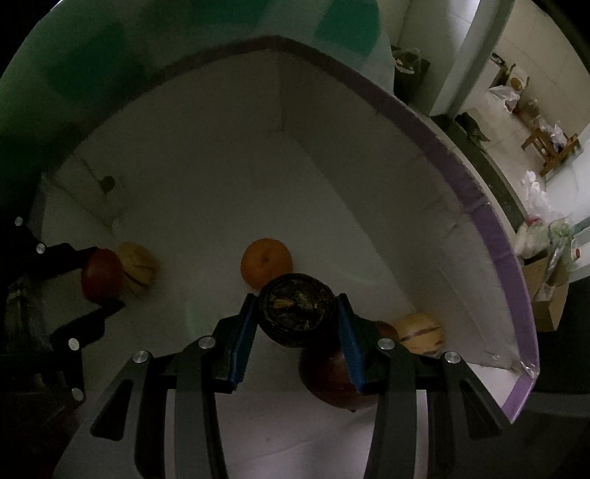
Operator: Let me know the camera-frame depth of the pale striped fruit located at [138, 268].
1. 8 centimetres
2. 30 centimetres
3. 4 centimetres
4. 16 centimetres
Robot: 4
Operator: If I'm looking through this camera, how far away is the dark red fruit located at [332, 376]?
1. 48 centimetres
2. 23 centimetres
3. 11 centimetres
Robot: 3
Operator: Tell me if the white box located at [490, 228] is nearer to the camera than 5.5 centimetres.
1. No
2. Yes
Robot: 1
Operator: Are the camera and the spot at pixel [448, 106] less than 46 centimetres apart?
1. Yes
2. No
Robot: 2
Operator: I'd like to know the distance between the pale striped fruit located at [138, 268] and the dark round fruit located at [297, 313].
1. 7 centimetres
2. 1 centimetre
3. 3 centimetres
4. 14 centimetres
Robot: 4
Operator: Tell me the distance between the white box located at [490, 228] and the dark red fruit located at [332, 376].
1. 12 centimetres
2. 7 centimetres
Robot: 1
